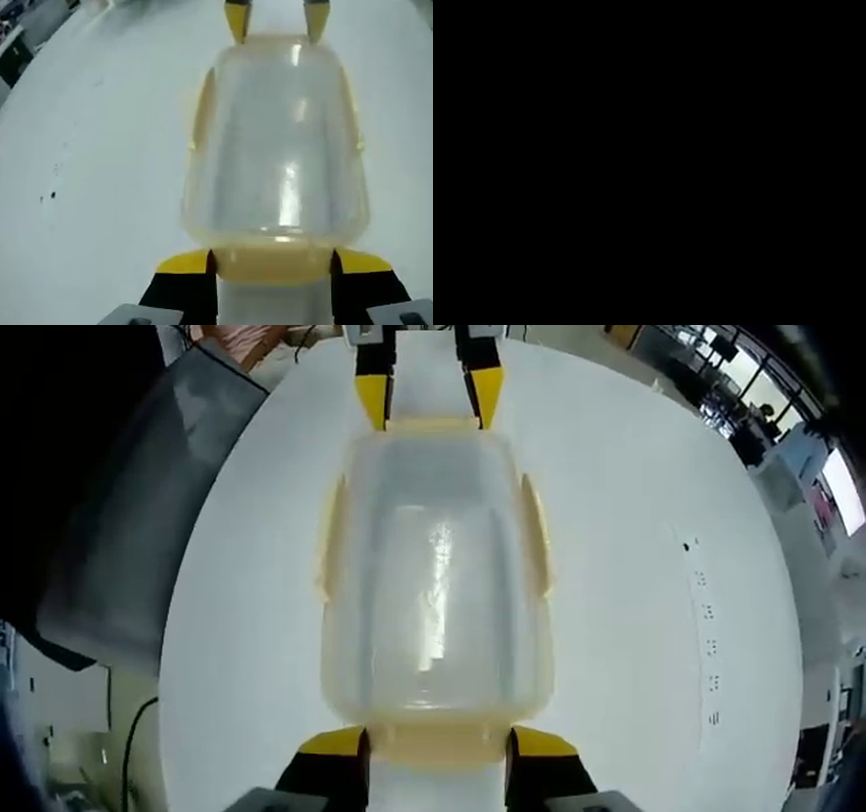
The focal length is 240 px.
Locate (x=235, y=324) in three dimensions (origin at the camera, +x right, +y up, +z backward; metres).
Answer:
(0.008, -0.140, -0.173)

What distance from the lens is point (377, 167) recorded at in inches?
7.72

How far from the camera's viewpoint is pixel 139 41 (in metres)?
0.418

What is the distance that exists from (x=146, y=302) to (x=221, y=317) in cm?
14.2

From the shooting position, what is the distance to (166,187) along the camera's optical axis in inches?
9.90

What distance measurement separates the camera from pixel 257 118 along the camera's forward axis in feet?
0.752

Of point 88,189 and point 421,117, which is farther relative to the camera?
point 88,189

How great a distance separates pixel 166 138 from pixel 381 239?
25.1 centimetres

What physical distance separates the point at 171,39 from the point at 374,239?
1.392 ft

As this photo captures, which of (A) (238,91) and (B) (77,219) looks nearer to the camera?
(A) (238,91)

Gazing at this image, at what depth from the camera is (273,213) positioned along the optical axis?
19.4 cm

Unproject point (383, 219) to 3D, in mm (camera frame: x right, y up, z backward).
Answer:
(147, -56, -174)

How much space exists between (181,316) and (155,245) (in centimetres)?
17.5

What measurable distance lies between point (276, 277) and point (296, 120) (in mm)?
151

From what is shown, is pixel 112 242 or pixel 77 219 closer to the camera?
pixel 112 242

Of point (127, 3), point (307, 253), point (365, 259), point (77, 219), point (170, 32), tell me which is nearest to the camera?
point (365, 259)

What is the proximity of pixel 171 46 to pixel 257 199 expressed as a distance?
1.018 feet

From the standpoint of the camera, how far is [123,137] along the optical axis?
0.303m

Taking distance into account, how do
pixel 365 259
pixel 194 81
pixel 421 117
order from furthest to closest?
pixel 194 81 → pixel 421 117 → pixel 365 259

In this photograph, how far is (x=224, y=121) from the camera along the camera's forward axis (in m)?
0.239

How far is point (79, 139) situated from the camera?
33.1cm

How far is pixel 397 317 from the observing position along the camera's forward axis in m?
0.043

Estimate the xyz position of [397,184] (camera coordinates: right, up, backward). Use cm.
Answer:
(17.0, -2.5, -18.2)
